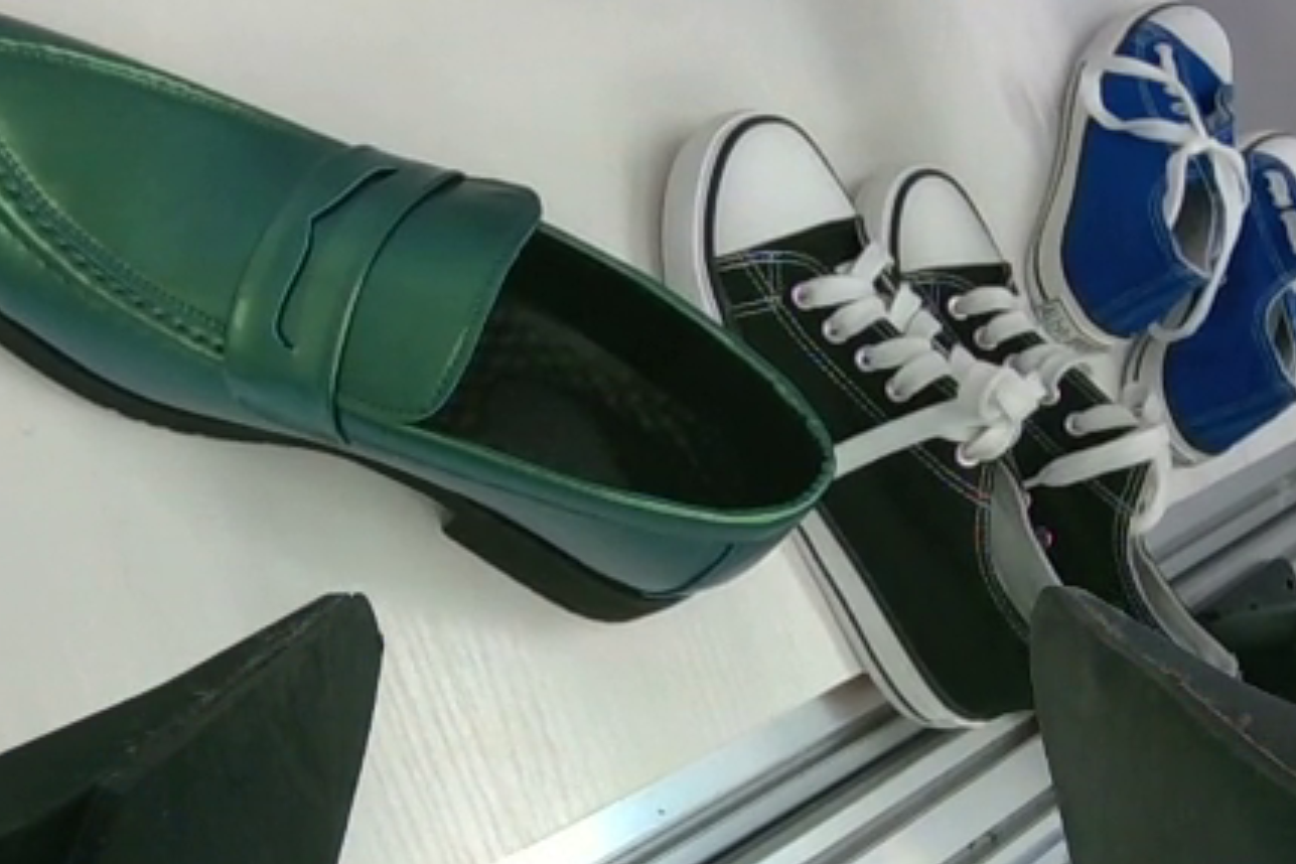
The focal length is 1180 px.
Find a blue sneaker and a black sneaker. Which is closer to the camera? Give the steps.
Blue sneaker: pixel (1143, 209), depth ≈ 54.5 cm
Black sneaker: pixel (928, 560), depth ≈ 42.9 cm
Compare the depths: 42.9 < 54.5
Closer to the camera: black sneaker
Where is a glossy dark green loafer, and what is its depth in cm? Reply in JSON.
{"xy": [231, 273], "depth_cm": 29.8}
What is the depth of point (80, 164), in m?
0.294
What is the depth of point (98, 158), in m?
0.297
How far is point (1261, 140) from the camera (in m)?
0.675
